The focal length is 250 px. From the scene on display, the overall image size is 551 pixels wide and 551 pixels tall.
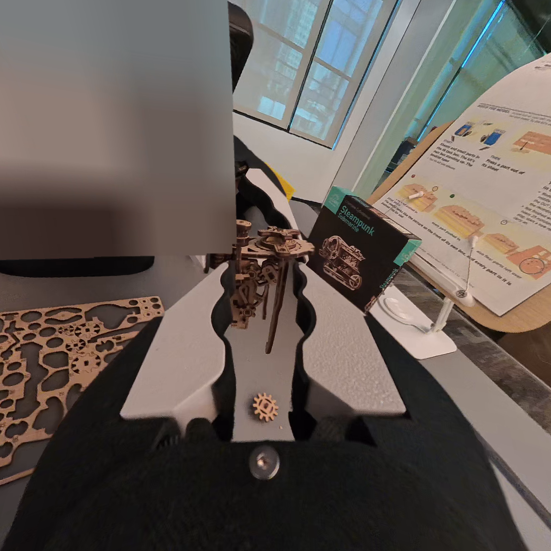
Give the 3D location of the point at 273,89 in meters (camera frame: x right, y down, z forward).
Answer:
(-0.034, -1.950, 2.762)

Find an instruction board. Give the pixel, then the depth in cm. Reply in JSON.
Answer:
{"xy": [489, 218], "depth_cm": 38.5}

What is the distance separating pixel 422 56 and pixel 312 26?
1.175 metres

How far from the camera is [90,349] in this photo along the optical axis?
25.1 centimetres

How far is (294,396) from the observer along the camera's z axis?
11.12 inches

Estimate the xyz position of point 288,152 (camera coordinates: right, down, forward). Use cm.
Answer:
(15.0, -148.3, 316.3)

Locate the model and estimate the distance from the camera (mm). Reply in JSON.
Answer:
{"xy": [260, 270], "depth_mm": 156}

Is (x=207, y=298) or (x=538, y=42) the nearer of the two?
(x=207, y=298)

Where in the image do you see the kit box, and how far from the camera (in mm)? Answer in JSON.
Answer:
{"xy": [358, 250], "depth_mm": 446}

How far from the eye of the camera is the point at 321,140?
333.1 centimetres

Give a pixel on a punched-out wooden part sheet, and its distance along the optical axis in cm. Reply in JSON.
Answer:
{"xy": [30, 359], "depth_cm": 22.7}

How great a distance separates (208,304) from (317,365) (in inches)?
1.90

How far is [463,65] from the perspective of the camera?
11.395 feet

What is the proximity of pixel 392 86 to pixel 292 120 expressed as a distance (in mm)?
1163

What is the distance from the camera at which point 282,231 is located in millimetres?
169

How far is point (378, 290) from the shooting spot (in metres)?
0.416

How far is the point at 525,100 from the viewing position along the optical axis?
0.407 meters

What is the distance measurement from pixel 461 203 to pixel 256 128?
2.893 meters

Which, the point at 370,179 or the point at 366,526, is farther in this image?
the point at 370,179

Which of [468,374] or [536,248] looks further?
[468,374]

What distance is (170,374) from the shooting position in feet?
0.229
